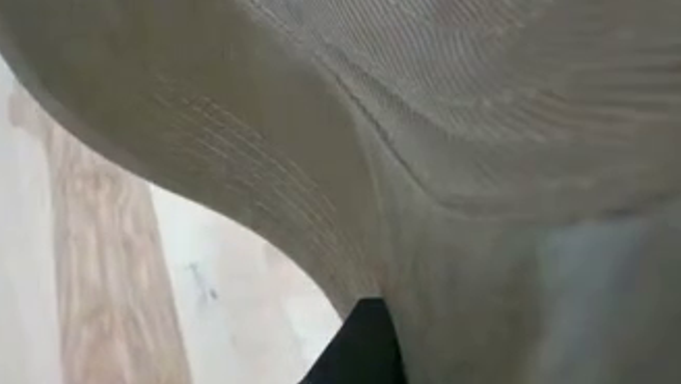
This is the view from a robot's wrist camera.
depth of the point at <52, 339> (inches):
10.5
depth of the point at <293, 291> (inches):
11.6
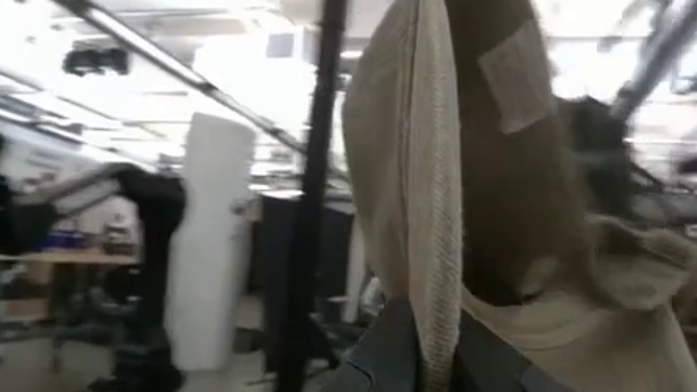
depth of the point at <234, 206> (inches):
177.7
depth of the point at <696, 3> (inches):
86.3
